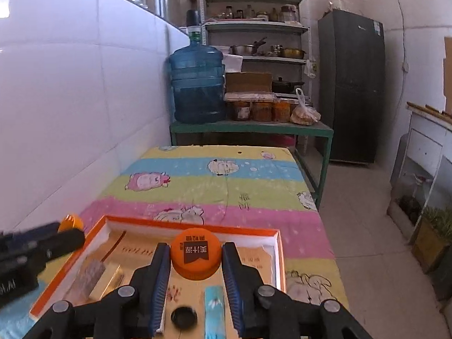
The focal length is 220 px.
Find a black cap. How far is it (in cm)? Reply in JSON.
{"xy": [192, 17], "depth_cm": 82.1}
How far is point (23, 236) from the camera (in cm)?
14.2
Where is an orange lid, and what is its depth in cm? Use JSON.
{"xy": [196, 249], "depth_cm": 12.0}
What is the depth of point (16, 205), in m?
0.28
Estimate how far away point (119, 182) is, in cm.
56.2
